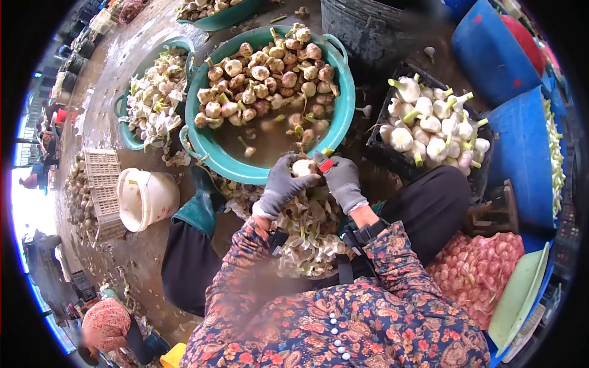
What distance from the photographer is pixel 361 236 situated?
34.7cm

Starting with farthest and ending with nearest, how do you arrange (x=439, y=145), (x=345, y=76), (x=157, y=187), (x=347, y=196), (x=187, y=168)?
(x=187, y=168)
(x=157, y=187)
(x=345, y=76)
(x=439, y=145)
(x=347, y=196)

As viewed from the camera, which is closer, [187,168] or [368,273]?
[368,273]

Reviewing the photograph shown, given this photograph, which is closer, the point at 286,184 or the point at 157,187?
the point at 286,184

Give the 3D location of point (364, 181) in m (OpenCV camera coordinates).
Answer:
(0.232, -0.017, 0.656)

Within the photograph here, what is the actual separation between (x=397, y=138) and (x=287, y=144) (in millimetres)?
319

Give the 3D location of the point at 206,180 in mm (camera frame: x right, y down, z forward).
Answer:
(-360, -22, 664)

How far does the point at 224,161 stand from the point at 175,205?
387mm

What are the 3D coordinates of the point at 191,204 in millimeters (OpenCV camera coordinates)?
(-347, 60, 527)

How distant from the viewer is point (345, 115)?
491 mm

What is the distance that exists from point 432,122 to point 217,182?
2.490 ft

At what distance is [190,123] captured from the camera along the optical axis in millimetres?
517

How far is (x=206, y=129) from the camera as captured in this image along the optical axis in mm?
557

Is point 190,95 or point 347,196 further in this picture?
point 190,95

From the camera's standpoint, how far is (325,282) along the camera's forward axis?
0.407 m

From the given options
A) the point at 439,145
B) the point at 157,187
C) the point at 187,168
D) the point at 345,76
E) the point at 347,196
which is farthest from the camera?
the point at 187,168

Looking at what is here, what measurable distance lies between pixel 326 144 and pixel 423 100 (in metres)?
0.321

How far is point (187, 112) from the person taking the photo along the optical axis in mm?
511

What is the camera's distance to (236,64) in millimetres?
504

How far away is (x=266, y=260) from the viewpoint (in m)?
0.664

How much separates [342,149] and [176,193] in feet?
2.337

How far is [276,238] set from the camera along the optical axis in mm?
388

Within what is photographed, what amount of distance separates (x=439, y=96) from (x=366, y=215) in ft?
1.443
